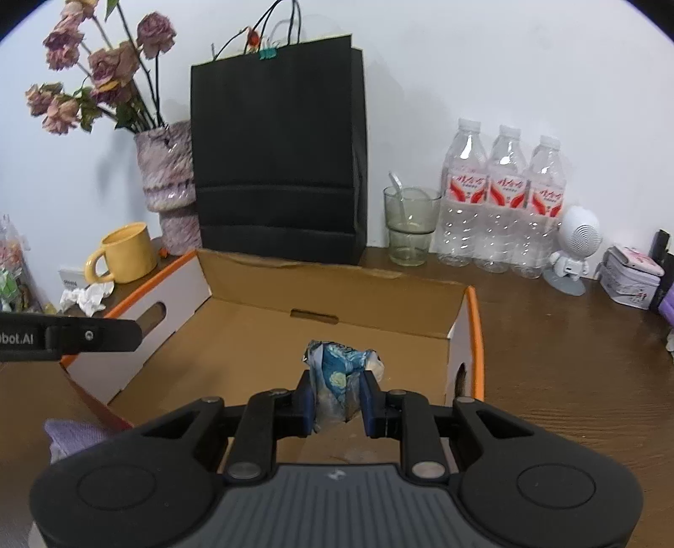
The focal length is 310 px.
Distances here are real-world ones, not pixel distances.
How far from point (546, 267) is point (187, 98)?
0.72 m

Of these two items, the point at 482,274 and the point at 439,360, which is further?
the point at 482,274

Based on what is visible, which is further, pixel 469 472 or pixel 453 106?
pixel 453 106

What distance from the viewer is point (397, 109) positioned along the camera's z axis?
15.90 inches

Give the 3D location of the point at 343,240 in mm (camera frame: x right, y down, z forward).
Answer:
(6, -86, 420)

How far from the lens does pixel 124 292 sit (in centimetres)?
43.2

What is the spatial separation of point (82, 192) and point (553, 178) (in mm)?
1113

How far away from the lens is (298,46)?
0.954 ft

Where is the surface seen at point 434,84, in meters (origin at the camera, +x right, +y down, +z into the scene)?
(0.143, -0.324, 0.365)

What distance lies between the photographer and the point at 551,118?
33.2cm

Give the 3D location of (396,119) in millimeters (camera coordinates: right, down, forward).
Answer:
(88, -280, 414)

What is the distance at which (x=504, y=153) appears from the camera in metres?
0.36

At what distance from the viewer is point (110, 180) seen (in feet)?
1.98

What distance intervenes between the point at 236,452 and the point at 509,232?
47.0 cm

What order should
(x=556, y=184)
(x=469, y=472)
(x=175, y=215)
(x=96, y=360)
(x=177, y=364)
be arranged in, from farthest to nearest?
(x=175, y=215) > (x=556, y=184) > (x=177, y=364) > (x=96, y=360) > (x=469, y=472)

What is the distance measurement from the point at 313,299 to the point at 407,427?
28.0 cm

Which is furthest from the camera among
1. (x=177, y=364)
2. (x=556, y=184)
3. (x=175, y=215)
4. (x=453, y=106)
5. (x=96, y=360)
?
(x=175, y=215)

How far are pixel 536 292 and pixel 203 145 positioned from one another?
0.54 meters

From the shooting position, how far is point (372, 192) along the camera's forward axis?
486 millimetres

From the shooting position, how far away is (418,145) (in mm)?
429

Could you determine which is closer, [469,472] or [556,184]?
[469,472]

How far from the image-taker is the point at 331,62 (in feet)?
0.95

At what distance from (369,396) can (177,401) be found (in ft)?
0.77
